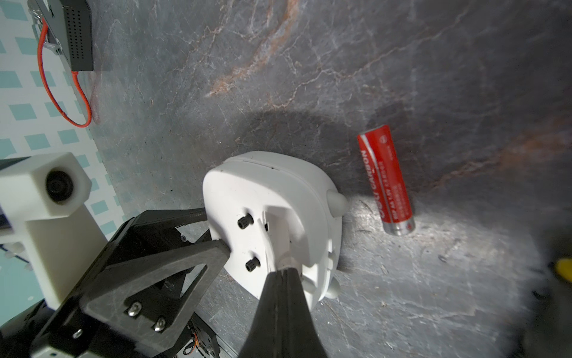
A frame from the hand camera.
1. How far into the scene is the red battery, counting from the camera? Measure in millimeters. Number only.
86
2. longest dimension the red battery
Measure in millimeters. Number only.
47
